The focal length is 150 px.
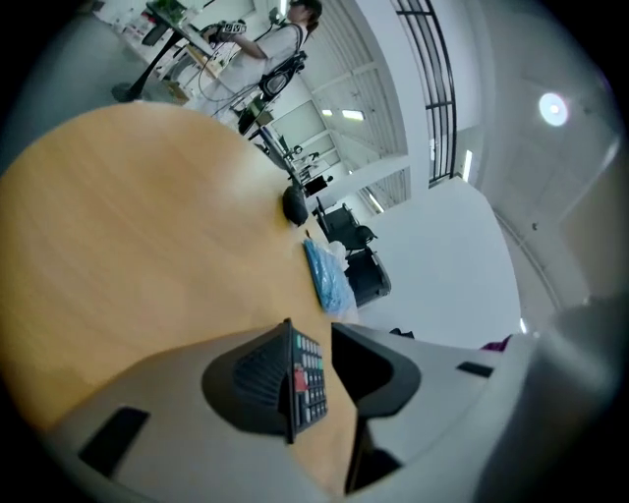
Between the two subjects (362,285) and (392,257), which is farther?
(392,257)

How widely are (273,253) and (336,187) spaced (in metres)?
2.302

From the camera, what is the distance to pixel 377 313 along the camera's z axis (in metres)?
1.866

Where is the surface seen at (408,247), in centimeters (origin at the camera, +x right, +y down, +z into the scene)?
(152.2, -6.9, 210.1)

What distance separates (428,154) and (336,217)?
1.984m

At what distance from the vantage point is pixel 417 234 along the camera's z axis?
2125 millimetres

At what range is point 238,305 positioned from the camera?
0.482ft

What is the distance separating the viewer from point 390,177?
128.20 inches

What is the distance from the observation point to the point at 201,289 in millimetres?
117

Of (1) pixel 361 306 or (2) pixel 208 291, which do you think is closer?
(2) pixel 208 291

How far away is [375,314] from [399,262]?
860mm

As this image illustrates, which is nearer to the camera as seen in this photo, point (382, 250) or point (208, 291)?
point (208, 291)

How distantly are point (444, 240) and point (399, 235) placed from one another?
73.3cm

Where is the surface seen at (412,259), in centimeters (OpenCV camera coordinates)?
(151.0, 12.7, 198.2)

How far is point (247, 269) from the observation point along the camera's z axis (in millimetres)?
184

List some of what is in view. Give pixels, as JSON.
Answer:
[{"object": "calculator", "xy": [306, 378]}]

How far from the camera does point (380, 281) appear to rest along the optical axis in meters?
1.426

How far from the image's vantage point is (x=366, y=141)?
10.793ft
